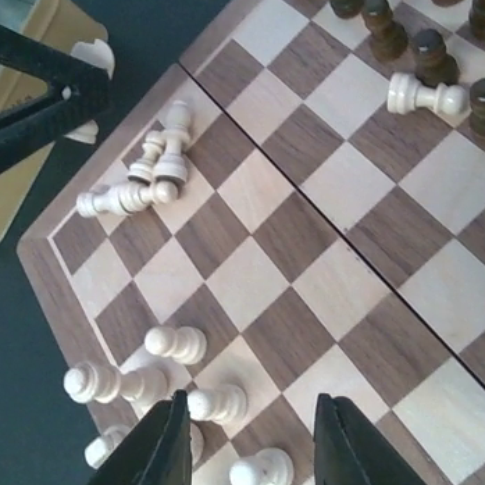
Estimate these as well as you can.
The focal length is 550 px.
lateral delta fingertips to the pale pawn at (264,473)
0.6 centimetres right to line up with the pale pawn at (264,473).
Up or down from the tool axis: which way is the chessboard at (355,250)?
For pointing at the chessboard at (355,250), the required vertical shift in the gripper's own frame is down.
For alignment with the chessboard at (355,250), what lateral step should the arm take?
Approximately 4.1 centimetres right.
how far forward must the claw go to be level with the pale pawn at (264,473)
That'd be 6.1 centimetres.
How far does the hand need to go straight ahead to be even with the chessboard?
About 11.8 centimetres.
